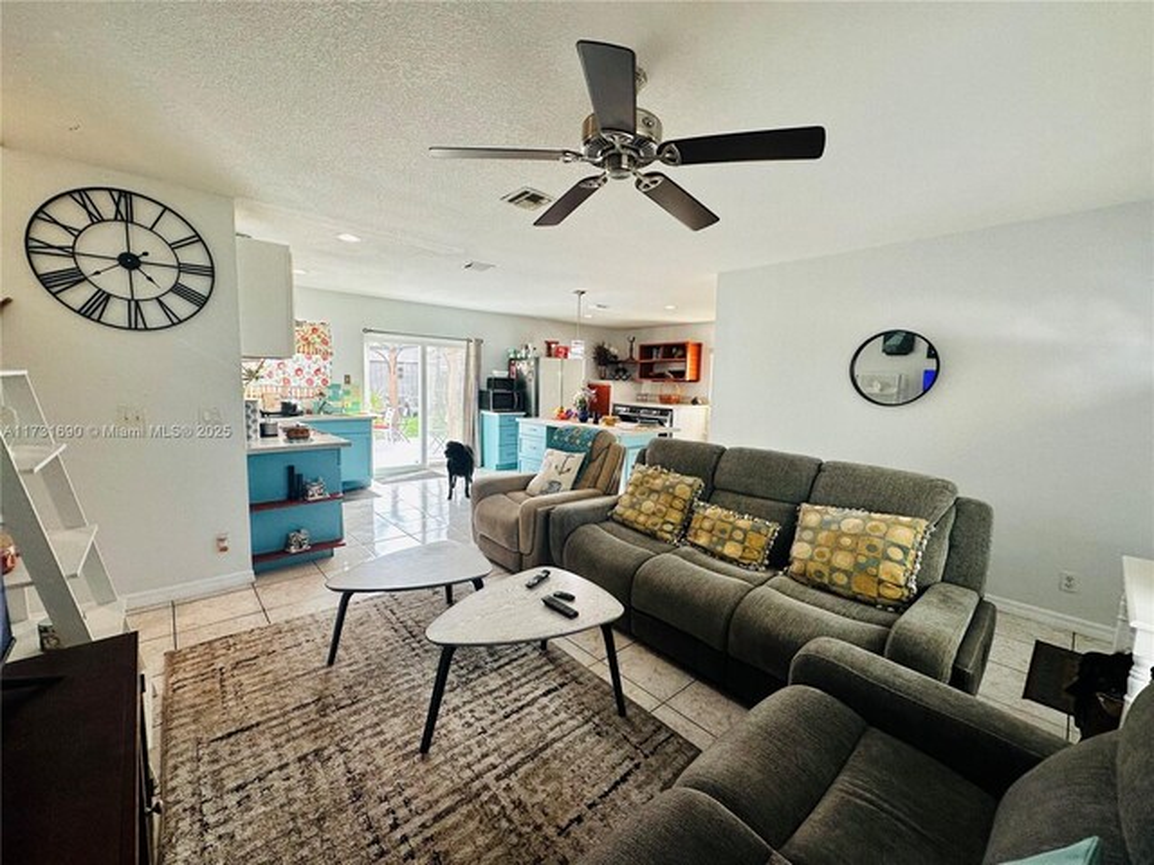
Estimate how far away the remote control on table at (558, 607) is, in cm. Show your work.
Edge pixels: (542, 597), (578, 615)
Real size ≈ 16.8 cm
Size in pixels = √((578 - 542)² + (615 - 597)²) = 40 px
Focal length ≈ 450 px
Depth = focal length × real size / size in pixels = 450 × 16.8 / 40 = 189.0 cm
